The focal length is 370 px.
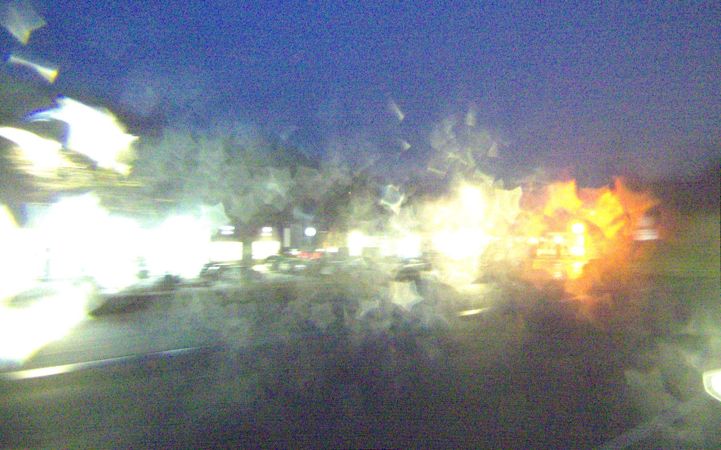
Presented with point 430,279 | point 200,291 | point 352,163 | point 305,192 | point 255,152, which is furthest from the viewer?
point 305,192

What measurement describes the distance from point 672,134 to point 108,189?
2958cm

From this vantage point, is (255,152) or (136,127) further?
(255,152)

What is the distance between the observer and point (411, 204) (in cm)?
4184

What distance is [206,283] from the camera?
29.0 ft

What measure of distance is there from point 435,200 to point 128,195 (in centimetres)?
2920

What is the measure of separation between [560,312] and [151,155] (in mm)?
26267

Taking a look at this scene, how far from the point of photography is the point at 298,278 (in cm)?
1011

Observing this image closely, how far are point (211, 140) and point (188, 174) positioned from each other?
16.1 ft

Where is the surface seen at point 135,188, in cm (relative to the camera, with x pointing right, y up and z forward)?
(-1537, 253, 2496)

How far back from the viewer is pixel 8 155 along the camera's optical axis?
20141mm

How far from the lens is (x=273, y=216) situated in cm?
2876

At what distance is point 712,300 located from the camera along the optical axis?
7727 millimetres

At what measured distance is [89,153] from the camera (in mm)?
21308

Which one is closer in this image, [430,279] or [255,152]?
[430,279]

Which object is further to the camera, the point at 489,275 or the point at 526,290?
the point at 489,275

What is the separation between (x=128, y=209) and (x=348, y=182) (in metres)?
18.5

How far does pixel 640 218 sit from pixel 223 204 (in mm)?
27559

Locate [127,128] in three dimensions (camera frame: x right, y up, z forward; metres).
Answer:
(-13.25, 5.36, 20.75)

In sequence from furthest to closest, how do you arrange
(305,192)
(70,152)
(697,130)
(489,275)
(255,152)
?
(305,192)
(255,152)
(70,152)
(697,130)
(489,275)

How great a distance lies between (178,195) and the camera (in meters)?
23.4

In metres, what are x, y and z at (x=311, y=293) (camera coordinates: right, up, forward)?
(-1.24, -1.50, 8.80)

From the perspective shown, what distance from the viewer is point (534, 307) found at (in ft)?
22.3
